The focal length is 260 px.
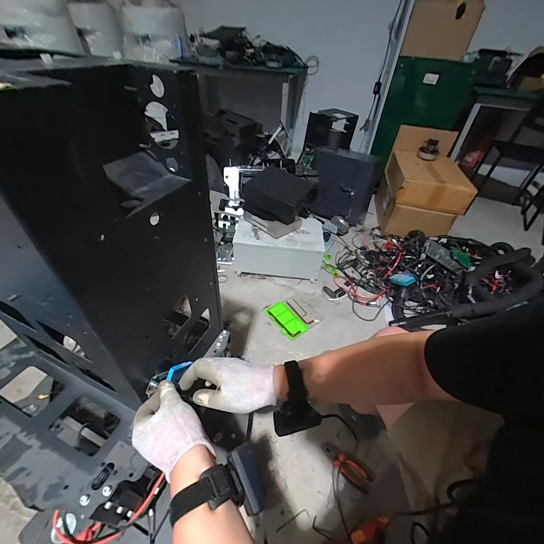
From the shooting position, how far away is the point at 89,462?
0.423 m

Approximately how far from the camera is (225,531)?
0.254 metres

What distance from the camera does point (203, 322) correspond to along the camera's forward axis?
650 mm

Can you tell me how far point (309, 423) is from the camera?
16.17 inches

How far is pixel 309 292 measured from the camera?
4.278 ft

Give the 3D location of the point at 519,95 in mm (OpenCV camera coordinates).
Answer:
(1615, -1153, 1728)

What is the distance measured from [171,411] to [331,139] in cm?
237.0

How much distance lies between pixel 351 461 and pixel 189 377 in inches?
25.51

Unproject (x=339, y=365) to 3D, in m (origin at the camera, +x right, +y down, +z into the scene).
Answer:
(0.103, 0.144, 0.407)

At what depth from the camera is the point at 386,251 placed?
1519mm

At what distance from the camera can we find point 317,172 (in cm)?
152.2

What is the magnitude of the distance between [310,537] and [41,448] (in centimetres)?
65.3

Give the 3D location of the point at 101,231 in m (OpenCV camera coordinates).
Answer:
(-0.164, -0.039, 0.254)

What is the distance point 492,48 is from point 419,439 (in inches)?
97.68

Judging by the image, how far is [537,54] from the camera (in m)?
1.809

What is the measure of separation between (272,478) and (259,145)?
1.571 metres

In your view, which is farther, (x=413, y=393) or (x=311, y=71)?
(x=311, y=71)

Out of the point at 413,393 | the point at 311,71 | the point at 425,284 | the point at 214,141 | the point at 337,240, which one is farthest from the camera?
the point at 311,71

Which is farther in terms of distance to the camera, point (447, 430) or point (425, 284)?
point (425, 284)

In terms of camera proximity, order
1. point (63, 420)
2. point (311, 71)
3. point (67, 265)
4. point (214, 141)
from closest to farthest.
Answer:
point (67, 265), point (63, 420), point (214, 141), point (311, 71)

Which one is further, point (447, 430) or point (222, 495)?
point (447, 430)

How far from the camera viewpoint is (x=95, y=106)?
28.0 cm

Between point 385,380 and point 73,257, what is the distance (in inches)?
16.64
